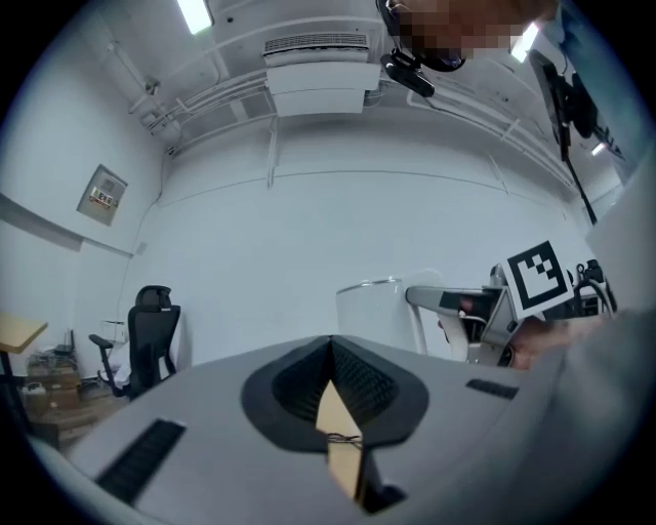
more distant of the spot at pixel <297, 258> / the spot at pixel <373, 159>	The spot at pixel <373, 159>.
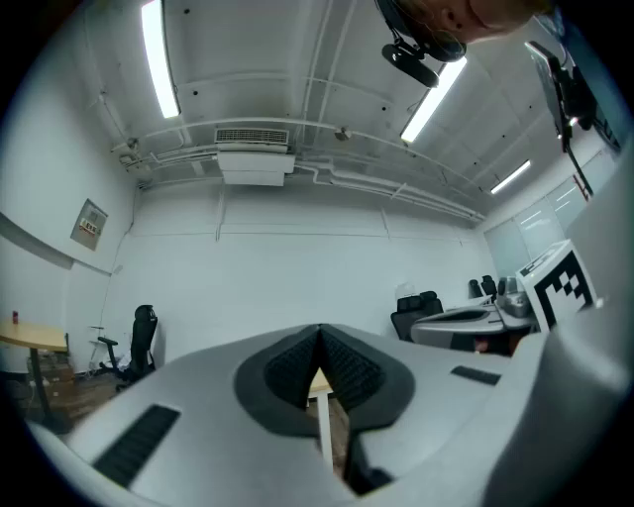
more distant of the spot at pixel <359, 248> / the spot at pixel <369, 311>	The spot at pixel <359, 248>.
